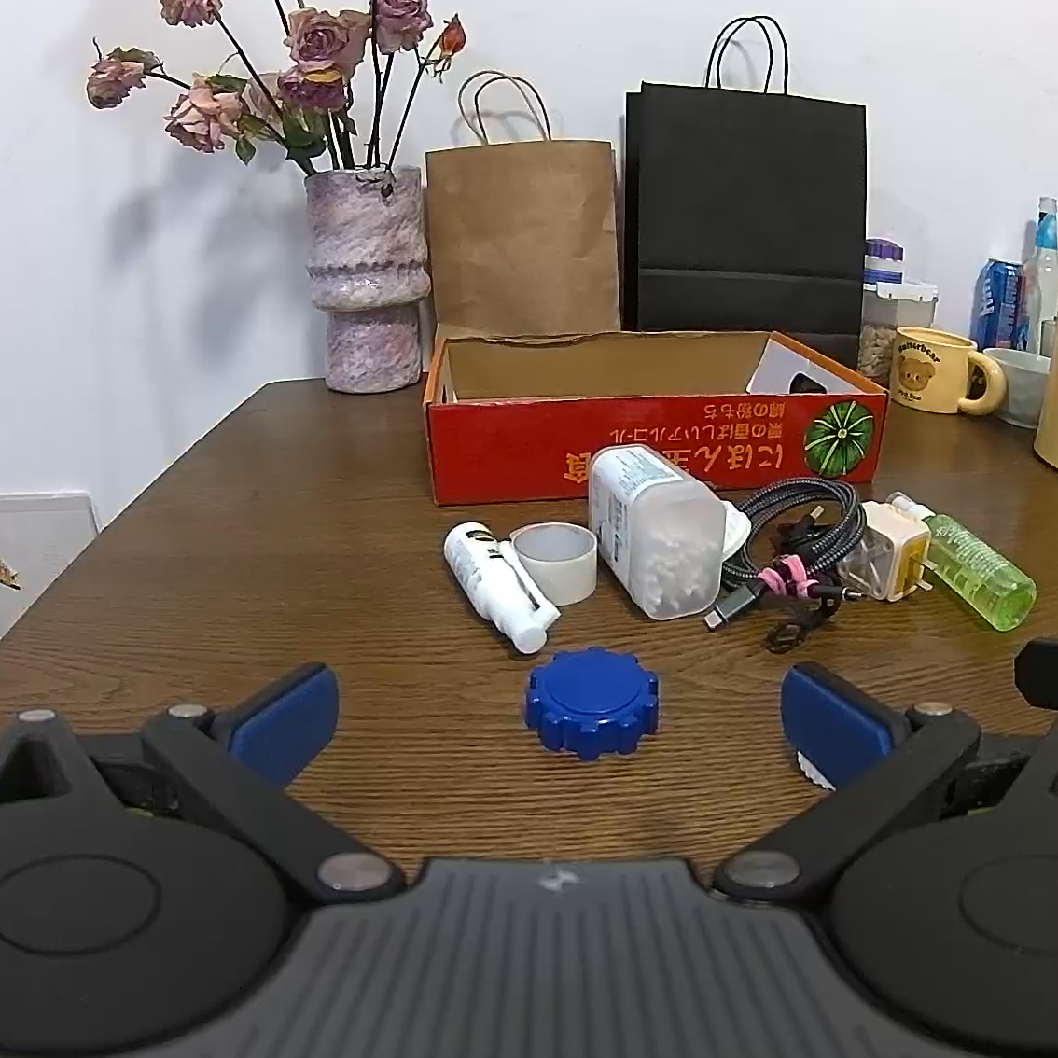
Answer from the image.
**By the rule that equal-sized things look smaller with distance, which of two equal-sized objects at these positions would seem largest, the flower vase near (368, 276) or the translucent cup near (557, 563)?**
The translucent cup.

**If x increases rightward in the image, is the image x of the translucent cup near (557, 563) minus the image x of the flower vase near (368, 276) positive or negative?**
Positive.

**Which wording, farther from or closer to, turns 'the blue ridged cap near (592, 700) is ___ the lens than the flower vase near (368, 276)' into an incorrect statement?**
Farther from.

**Is the flower vase near (368, 276) the wrong answer to 'which is more to the left in this image, the flower vase near (368, 276) or the blue ridged cap near (592, 700)?'**
No.

